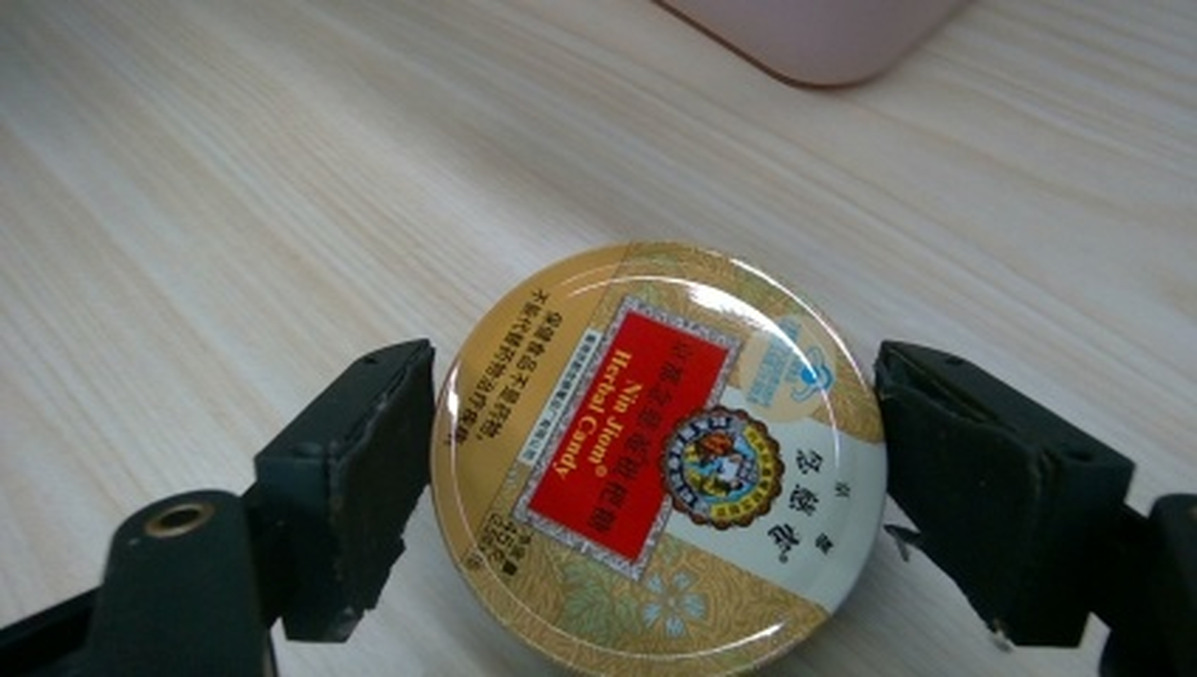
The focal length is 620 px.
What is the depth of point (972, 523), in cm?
7.0
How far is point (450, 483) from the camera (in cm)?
8.0
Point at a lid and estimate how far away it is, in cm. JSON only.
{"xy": [659, 455], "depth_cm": 9.2}
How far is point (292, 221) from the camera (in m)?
0.147
